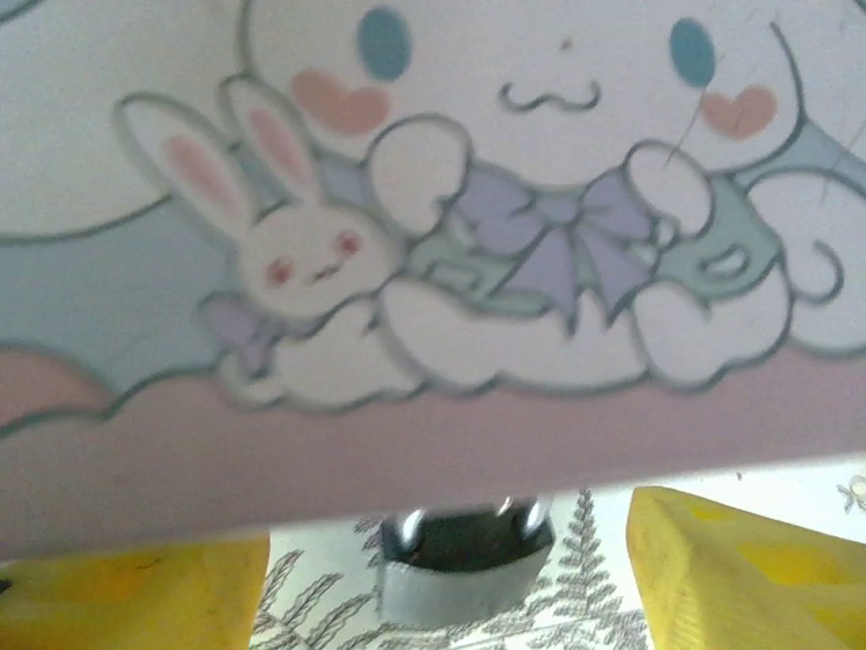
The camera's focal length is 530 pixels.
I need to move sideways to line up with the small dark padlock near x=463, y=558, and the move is 0.3 cm to the right.
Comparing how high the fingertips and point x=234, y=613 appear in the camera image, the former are higher.
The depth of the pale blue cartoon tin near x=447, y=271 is 5.0 cm.
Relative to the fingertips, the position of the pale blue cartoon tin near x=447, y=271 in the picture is higher.
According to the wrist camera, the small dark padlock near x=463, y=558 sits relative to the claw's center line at 0.5 cm down.
